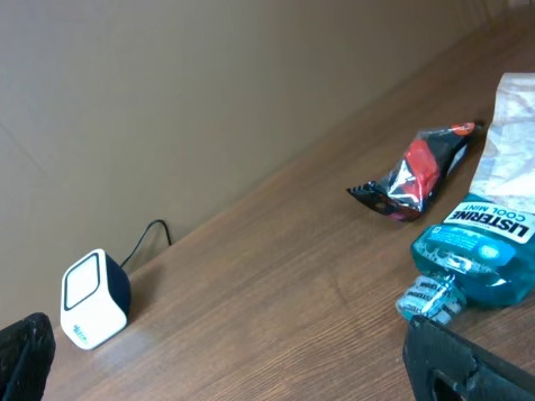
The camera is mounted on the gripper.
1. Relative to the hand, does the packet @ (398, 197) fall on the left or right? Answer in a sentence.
It's right for the packet @ (398, 197).
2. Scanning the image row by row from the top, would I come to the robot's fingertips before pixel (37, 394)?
Yes.
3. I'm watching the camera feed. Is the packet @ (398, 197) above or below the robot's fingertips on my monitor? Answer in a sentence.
The packet @ (398, 197) appears above the robot's fingertips in the 2D image.
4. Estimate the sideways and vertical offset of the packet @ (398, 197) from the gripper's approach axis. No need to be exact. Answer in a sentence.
Shift 168 mm right and 80 mm down.
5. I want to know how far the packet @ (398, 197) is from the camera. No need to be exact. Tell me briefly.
Approximately 365 mm.
